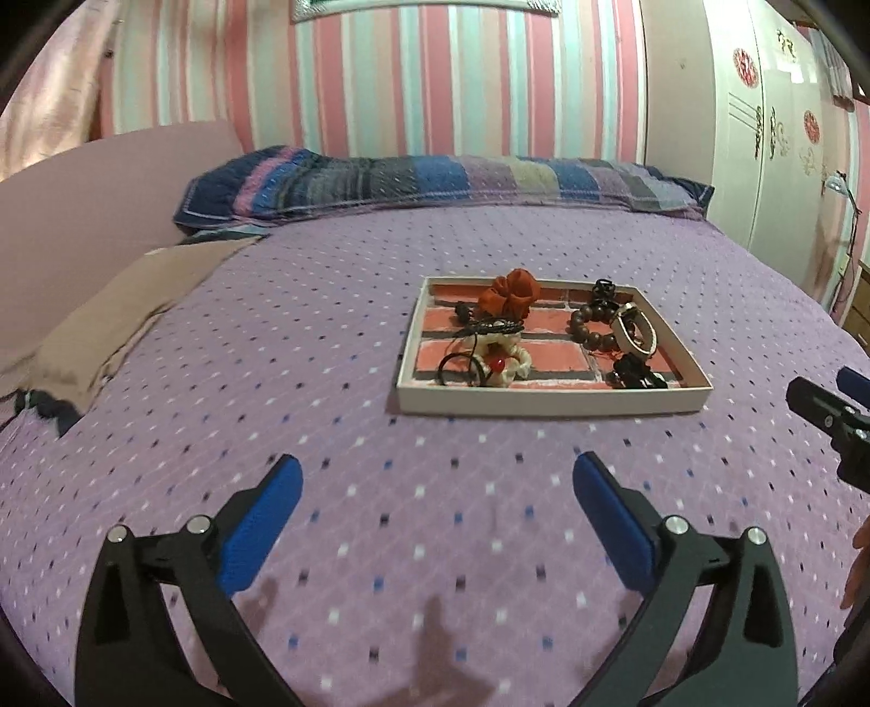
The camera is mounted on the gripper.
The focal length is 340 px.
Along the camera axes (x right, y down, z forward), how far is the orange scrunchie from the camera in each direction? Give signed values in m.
(0.092, -0.073, 0.406)
